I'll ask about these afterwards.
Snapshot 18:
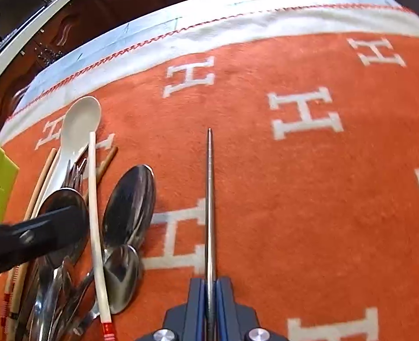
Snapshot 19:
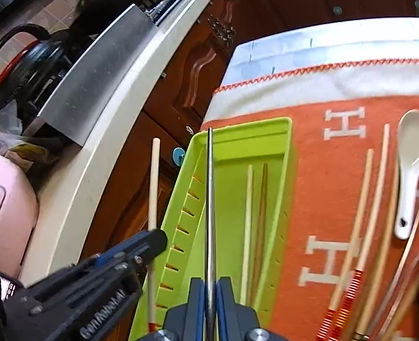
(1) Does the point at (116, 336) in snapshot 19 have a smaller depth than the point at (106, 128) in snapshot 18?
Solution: no
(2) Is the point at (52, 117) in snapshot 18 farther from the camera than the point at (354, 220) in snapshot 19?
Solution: yes
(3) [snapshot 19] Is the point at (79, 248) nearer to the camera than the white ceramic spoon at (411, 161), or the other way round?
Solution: the white ceramic spoon at (411, 161)
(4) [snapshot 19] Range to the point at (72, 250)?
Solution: 27.7 cm
